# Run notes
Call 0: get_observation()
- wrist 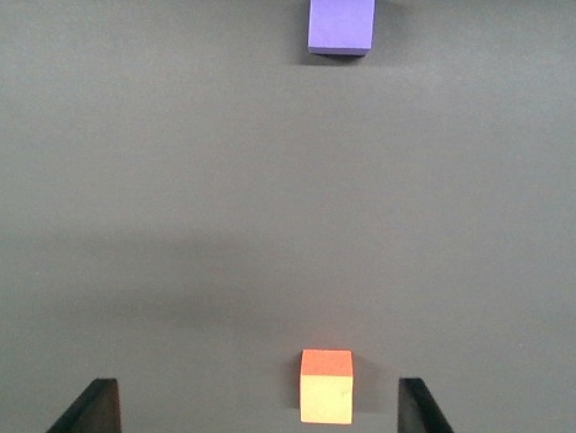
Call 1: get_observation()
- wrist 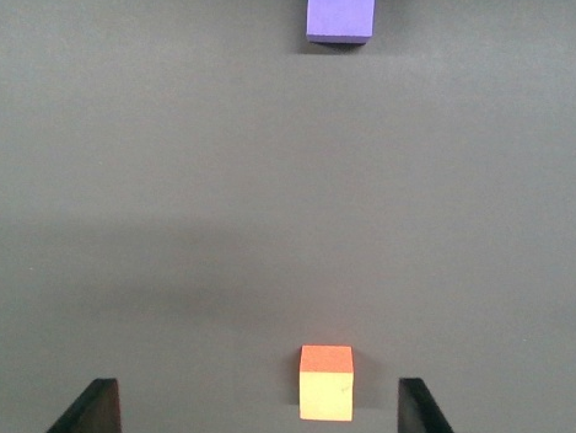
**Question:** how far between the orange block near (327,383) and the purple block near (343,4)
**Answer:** 399 millimetres

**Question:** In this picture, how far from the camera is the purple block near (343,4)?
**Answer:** 444 millimetres

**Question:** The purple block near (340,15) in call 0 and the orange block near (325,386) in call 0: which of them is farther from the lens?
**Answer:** the orange block

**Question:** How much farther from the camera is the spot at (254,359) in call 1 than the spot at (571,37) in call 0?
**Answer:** 100 millimetres

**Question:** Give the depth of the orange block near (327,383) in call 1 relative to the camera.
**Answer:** 540 millimetres

